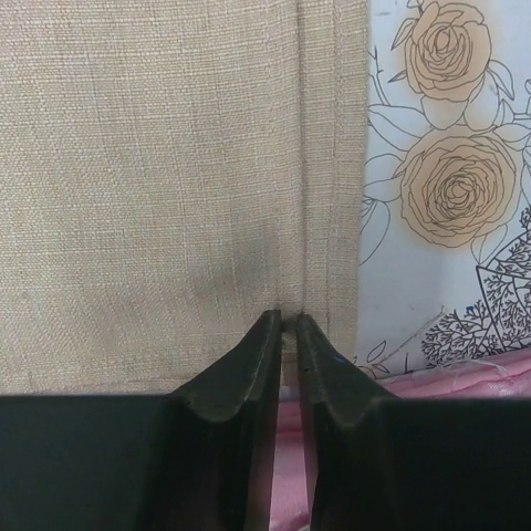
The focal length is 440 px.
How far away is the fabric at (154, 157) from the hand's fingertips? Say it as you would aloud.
seven centimetres
